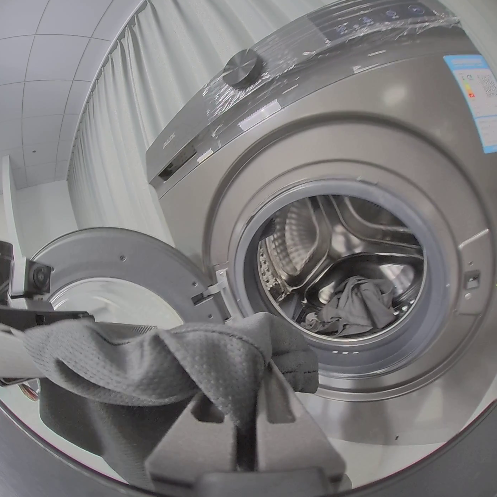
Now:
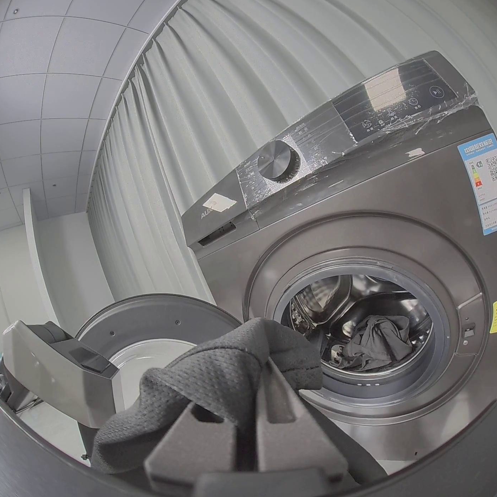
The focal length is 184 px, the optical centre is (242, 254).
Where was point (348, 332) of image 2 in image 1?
[325, 299]
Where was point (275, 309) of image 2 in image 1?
[237, 248]
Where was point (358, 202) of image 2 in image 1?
[333, 103]
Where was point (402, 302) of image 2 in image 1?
[385, 268]
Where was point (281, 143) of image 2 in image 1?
[249, 52]
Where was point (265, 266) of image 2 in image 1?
[227, 195]
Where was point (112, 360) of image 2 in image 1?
[52, 300]
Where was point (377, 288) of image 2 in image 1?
[358, 250]
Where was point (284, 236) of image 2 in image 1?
[248, 153]
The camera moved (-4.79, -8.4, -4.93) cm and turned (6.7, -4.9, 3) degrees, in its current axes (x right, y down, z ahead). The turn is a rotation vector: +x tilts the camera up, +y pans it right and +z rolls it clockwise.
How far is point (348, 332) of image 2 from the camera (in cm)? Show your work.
In image 1: (325, 299)
Lens distortion: too large to triangulate
Depth by eye: about 56.9 cm
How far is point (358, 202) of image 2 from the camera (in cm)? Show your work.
In image 1: (333, 103)
Lens distortion: too large to triangulate
Depth by eye: about 21.5 cm
